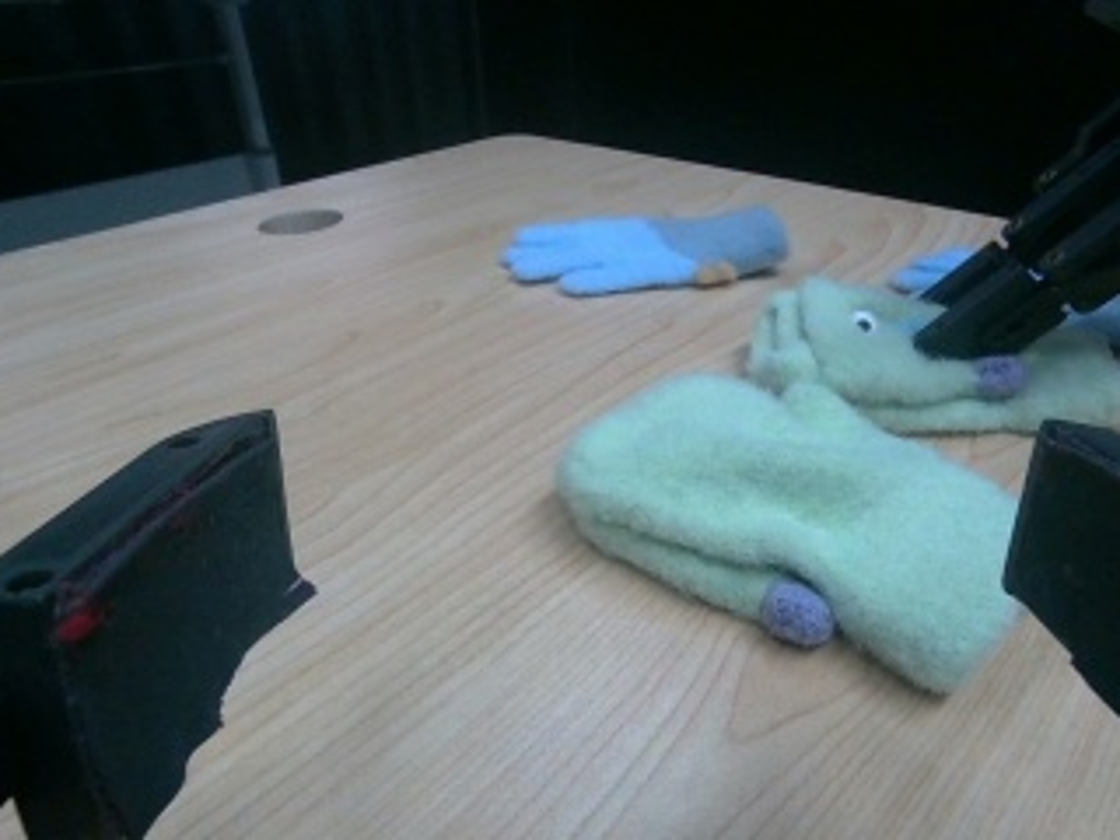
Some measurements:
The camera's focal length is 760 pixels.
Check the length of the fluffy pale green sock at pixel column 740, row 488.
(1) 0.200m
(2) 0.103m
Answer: (2)
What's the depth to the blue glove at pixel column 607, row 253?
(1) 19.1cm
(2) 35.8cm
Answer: (2)
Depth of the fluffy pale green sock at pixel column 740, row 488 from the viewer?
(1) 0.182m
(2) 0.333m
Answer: (1)
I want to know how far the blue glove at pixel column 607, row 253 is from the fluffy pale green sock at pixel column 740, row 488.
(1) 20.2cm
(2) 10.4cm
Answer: (1)
